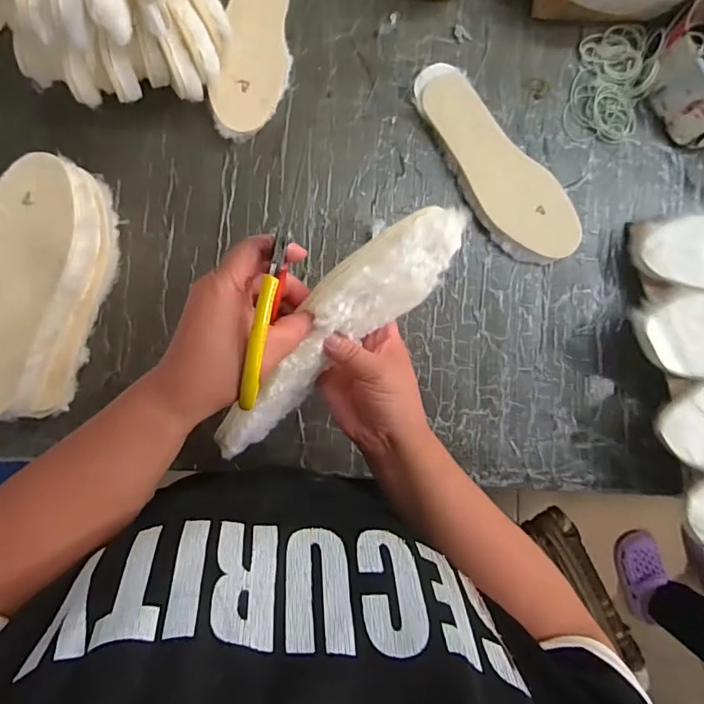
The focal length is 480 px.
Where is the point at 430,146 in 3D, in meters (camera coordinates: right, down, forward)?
(0.093, -0.249, 0.575)

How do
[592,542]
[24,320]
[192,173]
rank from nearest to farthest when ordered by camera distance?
[24,320], [192,173], [592,542]

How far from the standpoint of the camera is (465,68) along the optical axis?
0.57 metres

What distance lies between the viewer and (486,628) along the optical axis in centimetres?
28.8

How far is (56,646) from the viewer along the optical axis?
0.734 feet

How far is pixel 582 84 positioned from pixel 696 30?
0.432 feet

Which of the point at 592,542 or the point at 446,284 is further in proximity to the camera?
the point at 592,542

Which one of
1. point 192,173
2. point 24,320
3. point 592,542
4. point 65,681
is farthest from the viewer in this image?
point 592,542

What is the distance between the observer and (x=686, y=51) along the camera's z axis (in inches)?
20.98

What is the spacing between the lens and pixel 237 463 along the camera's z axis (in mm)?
551

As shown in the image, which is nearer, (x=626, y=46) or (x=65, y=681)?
(x=65, y=681)

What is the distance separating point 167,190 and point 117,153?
0.07 m

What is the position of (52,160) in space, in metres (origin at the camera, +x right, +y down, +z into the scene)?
(-0.296, -0.190, 0.446)

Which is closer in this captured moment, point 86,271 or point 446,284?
point 86,271

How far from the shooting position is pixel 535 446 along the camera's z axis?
577mm

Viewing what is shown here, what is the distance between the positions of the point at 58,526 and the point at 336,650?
0.18m

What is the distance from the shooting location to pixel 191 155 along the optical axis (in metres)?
0.55

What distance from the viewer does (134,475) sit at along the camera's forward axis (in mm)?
305

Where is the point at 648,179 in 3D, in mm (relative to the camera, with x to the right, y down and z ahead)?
(356, -211, 599)

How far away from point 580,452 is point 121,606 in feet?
1.65

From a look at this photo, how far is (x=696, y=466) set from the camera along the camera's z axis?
51.2cm

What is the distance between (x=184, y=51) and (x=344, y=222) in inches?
9.60

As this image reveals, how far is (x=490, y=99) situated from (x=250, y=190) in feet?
1.02
